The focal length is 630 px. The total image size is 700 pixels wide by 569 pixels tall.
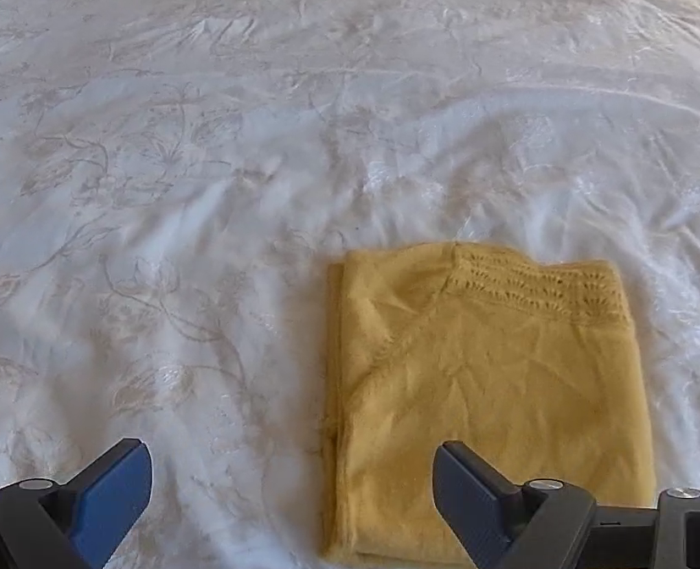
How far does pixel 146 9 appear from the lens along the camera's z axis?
86.6cm

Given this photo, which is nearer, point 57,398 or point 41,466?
point 41,466

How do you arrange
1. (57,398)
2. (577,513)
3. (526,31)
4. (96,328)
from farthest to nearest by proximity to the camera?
(526,31) → (96,328) → (57,398) → (577,513)

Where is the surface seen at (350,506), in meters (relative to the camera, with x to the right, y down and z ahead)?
(0.001, 0.123, 0.335)

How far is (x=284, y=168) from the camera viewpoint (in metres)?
0.579

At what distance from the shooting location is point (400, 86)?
0.677 meters

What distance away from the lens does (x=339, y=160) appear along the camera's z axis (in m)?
0.587

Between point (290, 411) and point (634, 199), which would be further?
point (634, 199)

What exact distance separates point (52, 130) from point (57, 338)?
31.0 cm

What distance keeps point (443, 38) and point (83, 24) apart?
0.538m

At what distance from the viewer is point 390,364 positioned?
0.395 metres

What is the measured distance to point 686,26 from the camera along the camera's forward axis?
2.850ft

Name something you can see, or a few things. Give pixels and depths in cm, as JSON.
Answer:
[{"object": "bed", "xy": [217, 150], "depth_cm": 59.5}]

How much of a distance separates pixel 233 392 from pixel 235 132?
1.015 ft

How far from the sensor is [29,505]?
0.084 metres

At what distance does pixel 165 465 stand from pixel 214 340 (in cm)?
10.4

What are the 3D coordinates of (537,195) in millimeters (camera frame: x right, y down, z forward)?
(170, -81, 549)

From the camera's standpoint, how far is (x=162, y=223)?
523mm
